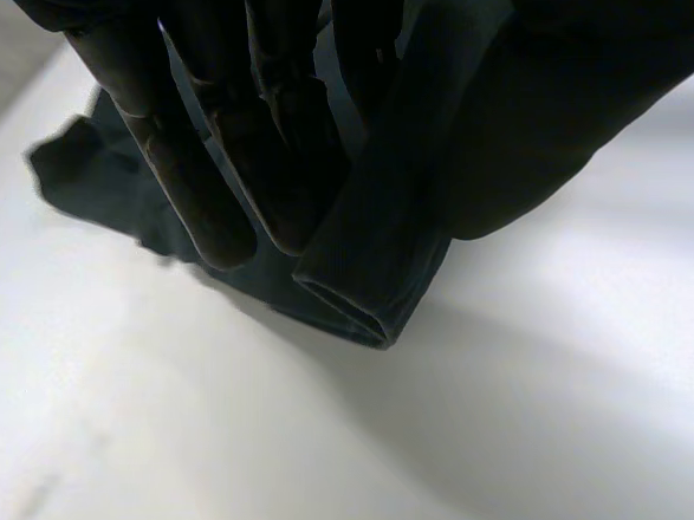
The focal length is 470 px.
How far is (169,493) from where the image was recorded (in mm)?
253

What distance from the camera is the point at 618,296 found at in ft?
0.771

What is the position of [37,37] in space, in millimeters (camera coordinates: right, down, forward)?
(-453, -327, 674)

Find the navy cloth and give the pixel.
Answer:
(376, 258)

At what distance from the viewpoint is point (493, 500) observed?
0.683 ft

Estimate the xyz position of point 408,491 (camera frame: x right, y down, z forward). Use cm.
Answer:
(2.9, 11.0, 22.0)

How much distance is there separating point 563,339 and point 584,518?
0.262 ft

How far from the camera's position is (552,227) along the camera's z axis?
263mm

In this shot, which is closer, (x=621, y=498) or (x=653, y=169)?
(x=621, y=498)

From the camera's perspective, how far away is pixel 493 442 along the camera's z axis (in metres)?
0.220

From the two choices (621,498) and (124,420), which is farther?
(124,420)

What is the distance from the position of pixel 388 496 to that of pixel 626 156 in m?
0.230

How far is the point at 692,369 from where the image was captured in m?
0.210

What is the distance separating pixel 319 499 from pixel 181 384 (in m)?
0.112

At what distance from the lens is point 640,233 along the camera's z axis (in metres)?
0.246

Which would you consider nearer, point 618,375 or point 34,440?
point 618,375

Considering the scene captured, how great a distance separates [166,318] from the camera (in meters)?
0.314

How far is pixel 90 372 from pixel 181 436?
92 mm
